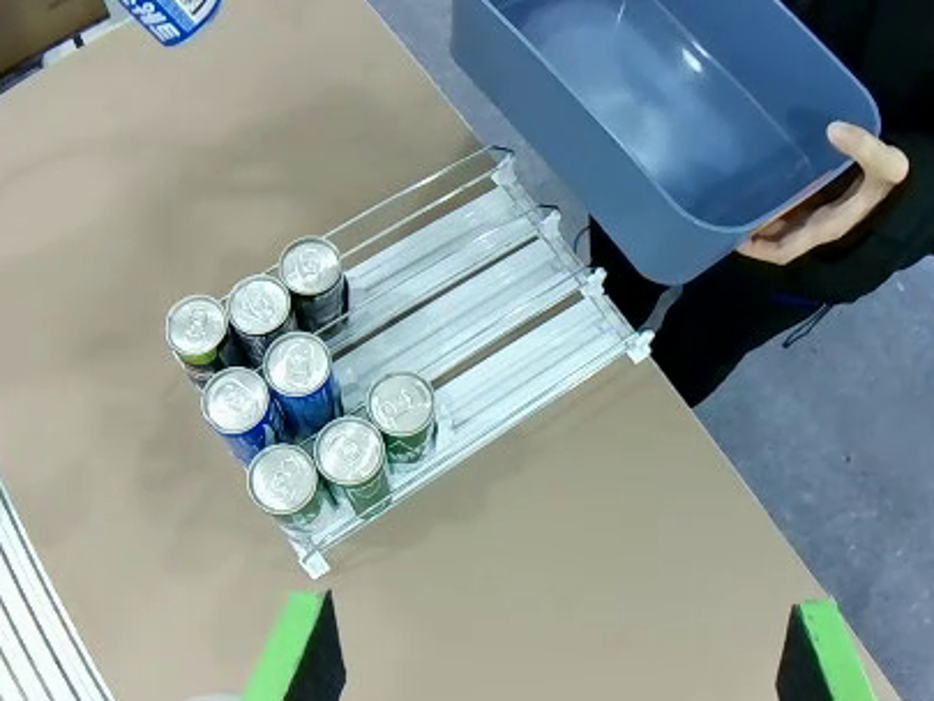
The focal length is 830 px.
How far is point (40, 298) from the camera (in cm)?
73.3
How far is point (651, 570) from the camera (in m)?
0.738
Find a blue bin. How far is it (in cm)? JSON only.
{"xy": [676, 98], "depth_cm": 60.9}
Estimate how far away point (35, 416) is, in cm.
69.8
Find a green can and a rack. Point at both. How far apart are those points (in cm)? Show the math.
Green can: at (349, 446), depth ~ 59.3 cm
Rack: at (471, 294), depth ~ 79.3 cm
Difference across the image ~ 15.1 cm
Depth difference = 79.3 - 59.3 = 20.0 cm
Distance = sqrt(difference across the image**2 + depth difference**2) = sqrt(15.1**2 + 20.0**2) = 25.1 cm
